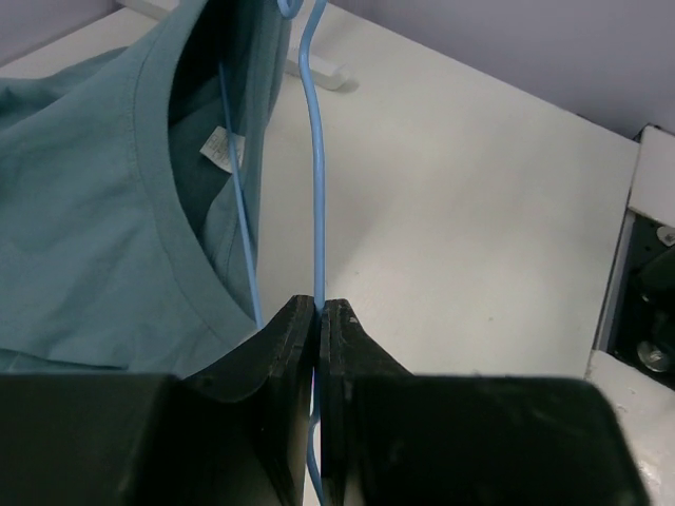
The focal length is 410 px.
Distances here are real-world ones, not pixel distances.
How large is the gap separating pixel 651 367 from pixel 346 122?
1.310 ft

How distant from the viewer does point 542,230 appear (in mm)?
447

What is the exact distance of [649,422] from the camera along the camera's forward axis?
1.121 ft

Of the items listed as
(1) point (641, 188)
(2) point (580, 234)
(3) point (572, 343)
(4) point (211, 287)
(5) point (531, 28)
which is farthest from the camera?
(5) point (531, 28)

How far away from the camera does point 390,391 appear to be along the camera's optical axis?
3.5 cm

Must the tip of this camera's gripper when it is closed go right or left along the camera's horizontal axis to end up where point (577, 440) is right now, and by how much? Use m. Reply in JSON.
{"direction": "right", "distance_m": 0.023}

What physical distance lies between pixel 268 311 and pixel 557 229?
327 mm

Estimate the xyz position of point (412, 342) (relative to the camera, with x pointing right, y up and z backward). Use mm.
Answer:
(69, -72, -358)

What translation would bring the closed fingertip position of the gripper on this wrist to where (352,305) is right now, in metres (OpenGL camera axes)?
(0.023, -0.024, -0.221)

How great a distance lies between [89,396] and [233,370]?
0.049 metres

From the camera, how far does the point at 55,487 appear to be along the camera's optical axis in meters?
0.028

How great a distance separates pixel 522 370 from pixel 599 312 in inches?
4.50

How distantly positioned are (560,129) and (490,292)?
0.300 meters

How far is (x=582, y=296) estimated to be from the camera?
0.407m

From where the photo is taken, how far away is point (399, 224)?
0.426 meters

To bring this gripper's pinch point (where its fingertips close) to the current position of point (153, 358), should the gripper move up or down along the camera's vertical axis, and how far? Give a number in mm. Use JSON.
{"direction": "down", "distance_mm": 48}

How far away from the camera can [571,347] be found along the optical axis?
0.375 meters

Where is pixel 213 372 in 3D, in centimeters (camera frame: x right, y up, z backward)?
(-2.3, -2.2, -7.9)

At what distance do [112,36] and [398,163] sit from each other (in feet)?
1.337

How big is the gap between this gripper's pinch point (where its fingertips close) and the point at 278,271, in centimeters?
23.3

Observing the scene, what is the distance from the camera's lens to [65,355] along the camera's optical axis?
0.274 meters

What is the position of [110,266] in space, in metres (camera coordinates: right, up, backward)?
(-0.145, -0.004, -0.267)

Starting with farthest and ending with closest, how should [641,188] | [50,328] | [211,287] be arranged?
[641,188] → [50,328] → [211,287]

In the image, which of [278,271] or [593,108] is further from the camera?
[593,108]

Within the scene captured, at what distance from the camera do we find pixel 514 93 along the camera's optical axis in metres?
0.580

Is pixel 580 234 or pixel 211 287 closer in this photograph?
pixel 211 287

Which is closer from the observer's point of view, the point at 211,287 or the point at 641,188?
the point at 211,287
